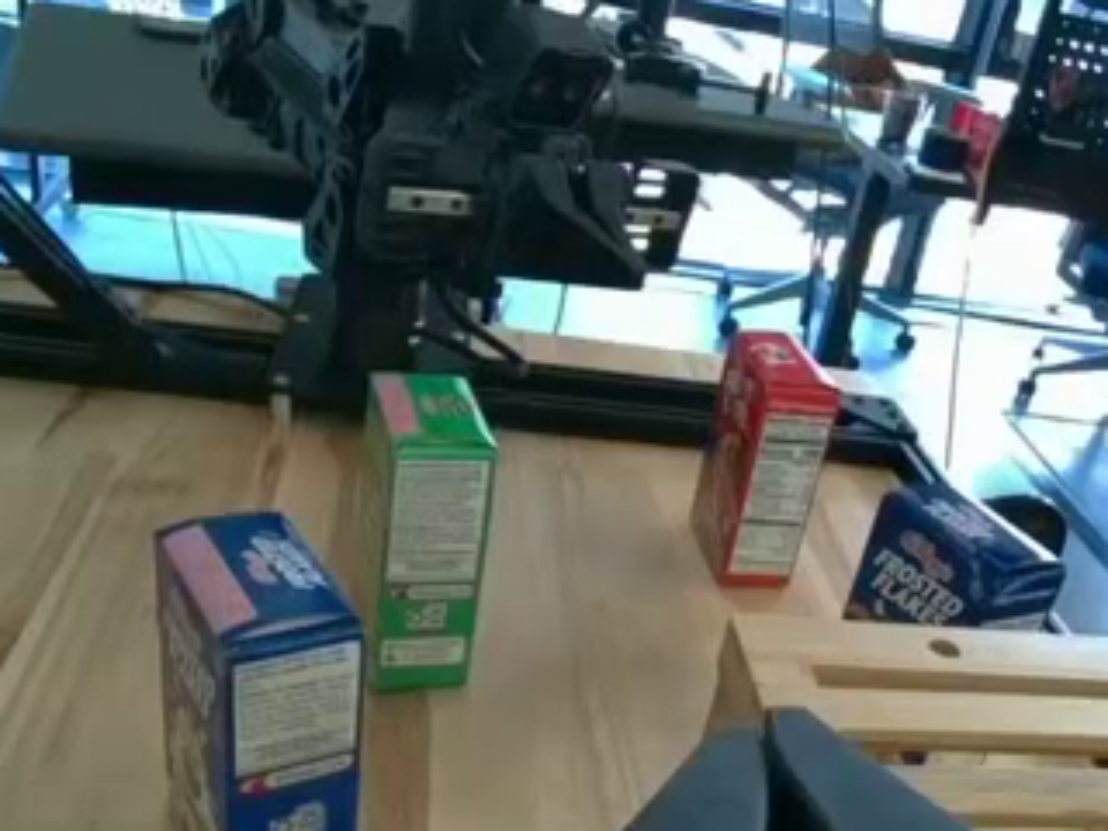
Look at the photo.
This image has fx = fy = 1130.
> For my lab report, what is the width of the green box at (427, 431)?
About 4.7 cm
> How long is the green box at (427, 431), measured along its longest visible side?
About 13.6 cm
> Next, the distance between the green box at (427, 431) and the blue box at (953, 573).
About 21.8 cm
